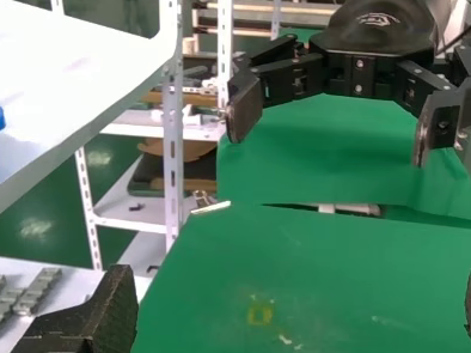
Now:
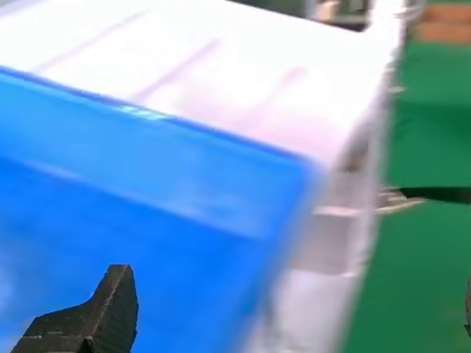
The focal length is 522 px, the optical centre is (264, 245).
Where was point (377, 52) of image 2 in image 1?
[152, 53]
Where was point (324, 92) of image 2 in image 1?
[81, 79]
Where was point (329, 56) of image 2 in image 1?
[100, 52]
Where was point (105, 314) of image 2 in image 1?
on the gripper
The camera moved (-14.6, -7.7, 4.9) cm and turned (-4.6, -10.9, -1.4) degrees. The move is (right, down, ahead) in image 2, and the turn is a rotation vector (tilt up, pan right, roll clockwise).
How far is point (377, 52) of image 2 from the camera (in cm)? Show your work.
Same point in image 1: (152, 53)
Lens distortion: small
With the camera's turn undone = (152, 53) rotated by (4.6, 10.9, 1.4) degrees = (256, 7)
Disparity in x = 256 - 377 = -121 px
Pixels from centre = 256 - 264 = -8 px
Depth = (focal length * move right - pixels from centre * move ahead) / disparity = (522 * (-14.6) - (-8) * 4.9) / (-121) = (-7621.2 - (-39.2)) / (-121) = -7582 / (-121) = 62.7 cm
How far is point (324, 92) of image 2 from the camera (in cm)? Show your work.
Same point in image 1: (81, 79)
Lens distortion: small
With the camera's turn undone = (81, 79) rotated by (4.6, 10.9, 1.4) degrees = (188, 37)
Disparity in x = 188 - 324 = -136 px
Pixels from centre = 188 - 264 = -76 px
Depth = (focal length * move right - pixels from centre * move ahead) / disparity = (522 * (-14.6) - (-76) * 4.9) / (-136) = (-7621.2 - (-372.4)) / (-136) = -7248.8 / (-136) = 53.3 cm
